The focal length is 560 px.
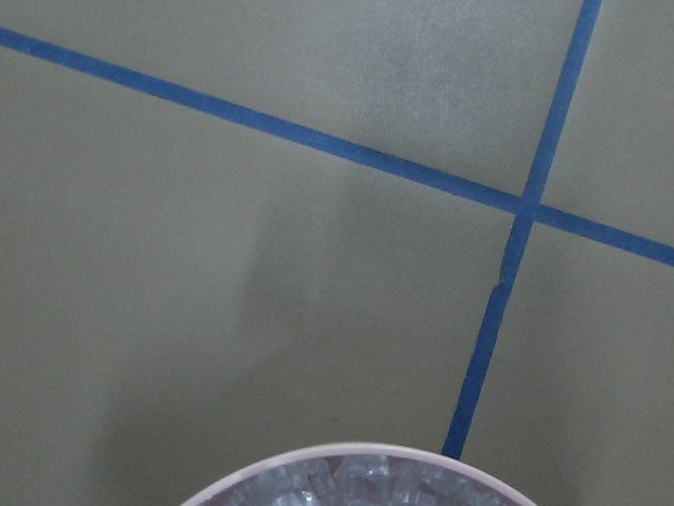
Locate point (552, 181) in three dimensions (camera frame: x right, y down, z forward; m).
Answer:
(0.117, -0.039, 0.307)

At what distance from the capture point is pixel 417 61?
31.4 centimetres

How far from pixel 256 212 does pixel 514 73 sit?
163mm

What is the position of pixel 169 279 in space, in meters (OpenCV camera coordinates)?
(-0.090, 0.014, 0.299)

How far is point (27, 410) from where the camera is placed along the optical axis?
0.955 feet

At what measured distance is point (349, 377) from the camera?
0.965 ft

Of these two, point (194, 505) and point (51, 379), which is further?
point (51, 379)

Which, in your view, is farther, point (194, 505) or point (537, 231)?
point (537, 231)

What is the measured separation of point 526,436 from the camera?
0.292 metres

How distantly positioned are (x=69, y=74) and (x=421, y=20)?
199 mm

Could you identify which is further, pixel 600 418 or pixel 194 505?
pixel 600 418

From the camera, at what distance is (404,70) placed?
0.313 metres

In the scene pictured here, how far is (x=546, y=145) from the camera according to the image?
0.309 m

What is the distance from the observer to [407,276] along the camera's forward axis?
30.1 centimetres

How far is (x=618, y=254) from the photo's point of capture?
0.993 feet

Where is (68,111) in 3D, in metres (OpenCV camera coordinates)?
(-0.148, -0.078, 0.309)

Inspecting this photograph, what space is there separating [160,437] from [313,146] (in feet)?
0.571

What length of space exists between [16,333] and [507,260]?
0.264 m

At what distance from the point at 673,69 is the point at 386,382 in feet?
0.775

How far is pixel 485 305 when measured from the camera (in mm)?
299

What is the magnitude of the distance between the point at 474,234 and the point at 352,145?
0.083 metres
